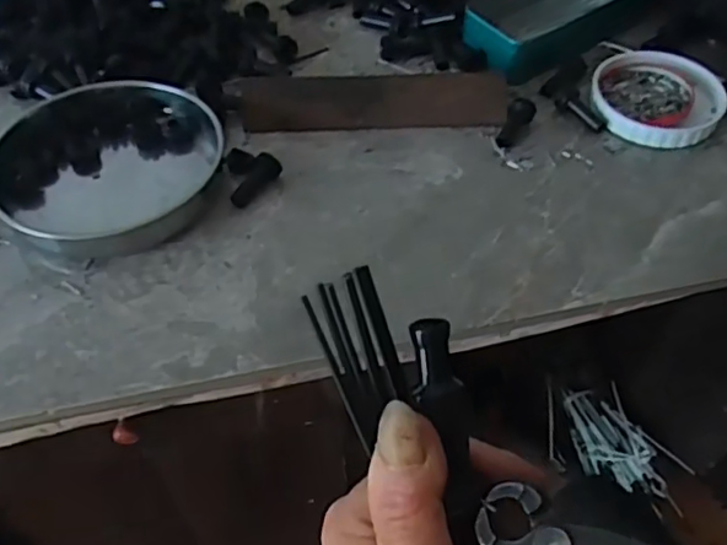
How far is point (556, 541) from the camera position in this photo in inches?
8.55

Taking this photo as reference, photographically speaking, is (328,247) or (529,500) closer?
(529,500)

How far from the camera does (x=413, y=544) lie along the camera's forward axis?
0.710 ft

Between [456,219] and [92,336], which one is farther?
[456,219]

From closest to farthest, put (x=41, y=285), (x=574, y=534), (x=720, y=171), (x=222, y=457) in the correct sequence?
(x=574, y=534) < (x=41, y=285) < (x=720, y=171) < (x=222, y=457)

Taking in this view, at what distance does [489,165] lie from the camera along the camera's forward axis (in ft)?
1.53

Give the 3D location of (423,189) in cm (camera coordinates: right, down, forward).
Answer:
(3.9, -5.4, 45.2)

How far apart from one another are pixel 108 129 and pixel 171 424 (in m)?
0.24

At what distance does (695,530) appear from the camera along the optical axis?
1080mm

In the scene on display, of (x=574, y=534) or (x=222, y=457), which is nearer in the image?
(x=574, y=534)

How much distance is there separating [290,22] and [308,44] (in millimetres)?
35

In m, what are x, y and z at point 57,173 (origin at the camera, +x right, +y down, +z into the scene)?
(-0.207, -0.067, 0.476)

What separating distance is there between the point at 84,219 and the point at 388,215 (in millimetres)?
189

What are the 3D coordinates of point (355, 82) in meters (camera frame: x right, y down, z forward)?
(-0.005, -0.132, 0.487)

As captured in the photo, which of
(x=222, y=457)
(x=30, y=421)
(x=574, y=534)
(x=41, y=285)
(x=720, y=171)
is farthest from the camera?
(x=222, y=457)

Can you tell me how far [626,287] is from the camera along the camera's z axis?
1.322 feet

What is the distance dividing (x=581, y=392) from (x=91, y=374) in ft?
3.19

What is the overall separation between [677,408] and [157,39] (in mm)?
851

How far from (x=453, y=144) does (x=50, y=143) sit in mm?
270

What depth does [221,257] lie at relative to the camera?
41.9 cm

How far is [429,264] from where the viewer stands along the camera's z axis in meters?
0.41

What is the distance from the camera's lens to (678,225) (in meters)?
0.43

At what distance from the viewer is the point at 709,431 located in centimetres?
96.3
